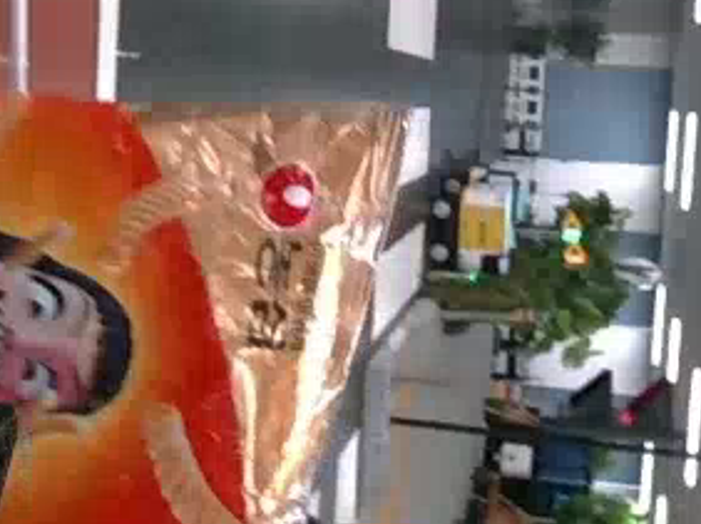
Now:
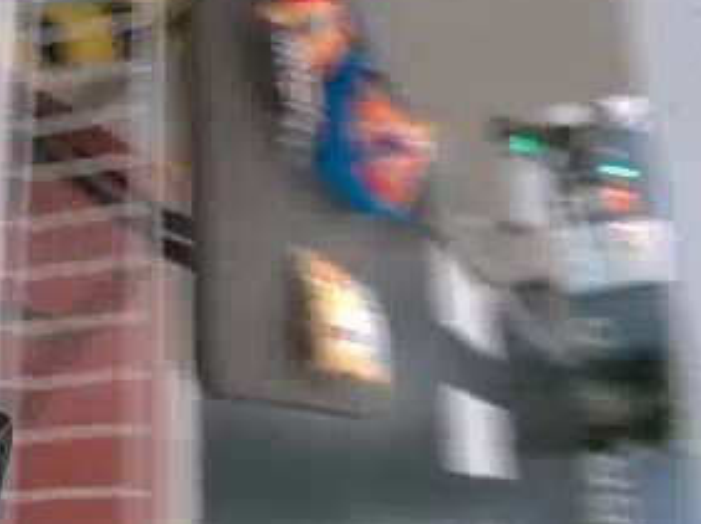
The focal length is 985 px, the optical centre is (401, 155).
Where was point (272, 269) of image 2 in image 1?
out of view
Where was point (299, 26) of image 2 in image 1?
out of view
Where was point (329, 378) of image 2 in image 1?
out of view
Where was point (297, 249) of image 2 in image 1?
out of view
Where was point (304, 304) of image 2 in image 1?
out of view
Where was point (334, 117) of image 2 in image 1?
out of view
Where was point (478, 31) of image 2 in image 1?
out of view
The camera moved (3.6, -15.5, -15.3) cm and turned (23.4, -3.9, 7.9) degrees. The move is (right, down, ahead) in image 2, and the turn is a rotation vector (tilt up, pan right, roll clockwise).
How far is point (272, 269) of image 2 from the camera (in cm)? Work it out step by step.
Same point in image 1: out of view, so can't triangulate
Depth: about 139.1 cm
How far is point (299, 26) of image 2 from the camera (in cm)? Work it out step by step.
Same point in image 1: out of view, so can't triangulate
Depth: about 153.2 cm
